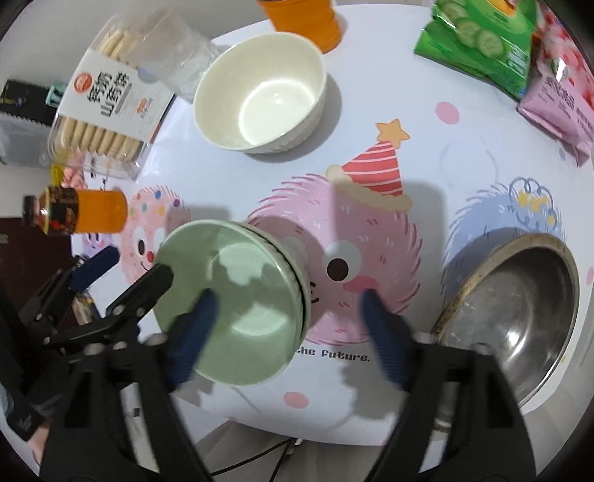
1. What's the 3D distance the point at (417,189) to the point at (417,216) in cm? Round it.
2
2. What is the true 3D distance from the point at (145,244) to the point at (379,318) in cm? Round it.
30
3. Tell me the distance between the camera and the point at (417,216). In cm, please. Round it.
17
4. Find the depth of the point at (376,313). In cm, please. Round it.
9
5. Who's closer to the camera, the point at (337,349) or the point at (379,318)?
point at (379,318)
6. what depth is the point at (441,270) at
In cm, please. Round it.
17
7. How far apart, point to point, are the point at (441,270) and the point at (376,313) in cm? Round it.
12
